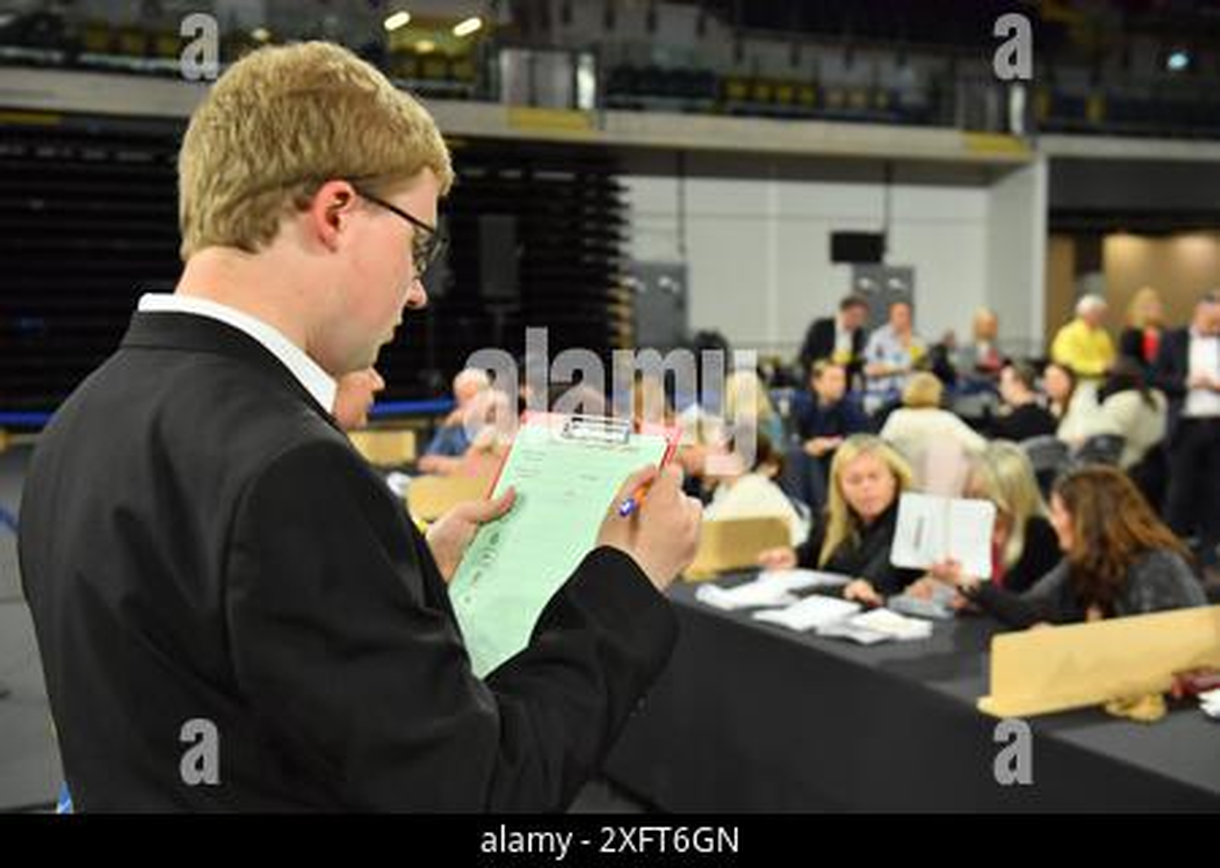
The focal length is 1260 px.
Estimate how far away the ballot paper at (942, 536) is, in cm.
349.6
